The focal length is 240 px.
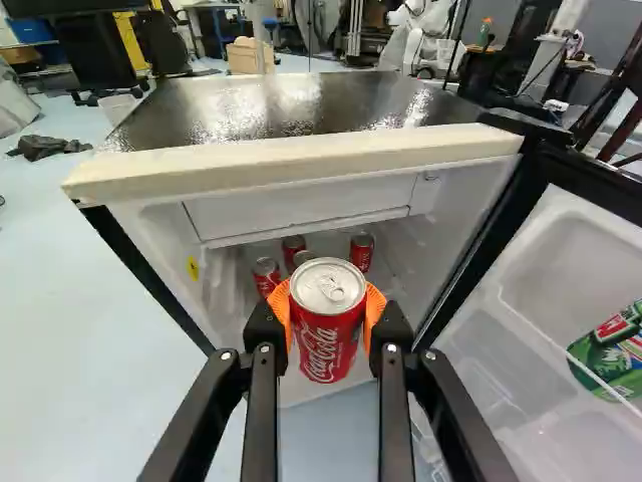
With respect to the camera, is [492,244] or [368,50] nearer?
[492,244]

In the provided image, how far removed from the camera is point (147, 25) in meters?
3.340

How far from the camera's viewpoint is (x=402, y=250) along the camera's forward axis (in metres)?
0.559

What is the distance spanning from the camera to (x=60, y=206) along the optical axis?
1.465 metres

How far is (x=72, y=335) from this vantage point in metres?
0.878

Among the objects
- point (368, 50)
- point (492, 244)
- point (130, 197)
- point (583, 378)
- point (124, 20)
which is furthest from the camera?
point (368, 50)

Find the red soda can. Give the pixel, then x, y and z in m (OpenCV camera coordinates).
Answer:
(327,347), at (-0.003, 0.067, 0.166)

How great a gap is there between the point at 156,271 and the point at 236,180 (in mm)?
143

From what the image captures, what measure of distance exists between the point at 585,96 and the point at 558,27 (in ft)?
4.393

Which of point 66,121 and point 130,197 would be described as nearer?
point 130,197

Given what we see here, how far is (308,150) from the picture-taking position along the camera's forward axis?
22.0 cm

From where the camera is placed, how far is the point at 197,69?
4.733 m

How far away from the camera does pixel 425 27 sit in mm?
1843

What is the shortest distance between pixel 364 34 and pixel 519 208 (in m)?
5.992

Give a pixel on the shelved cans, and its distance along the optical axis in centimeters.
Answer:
(362, 250), 56.9 centimeters

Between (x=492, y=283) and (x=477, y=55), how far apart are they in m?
2.668

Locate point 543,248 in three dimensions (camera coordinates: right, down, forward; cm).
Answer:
(23.7, -0.3, 26.5)

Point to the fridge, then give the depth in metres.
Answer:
(301,169), 0.218 metres

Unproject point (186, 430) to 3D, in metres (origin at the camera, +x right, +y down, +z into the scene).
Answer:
(-0.054, 0.067, 0.088)

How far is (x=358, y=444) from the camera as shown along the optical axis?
68.5 centimetres
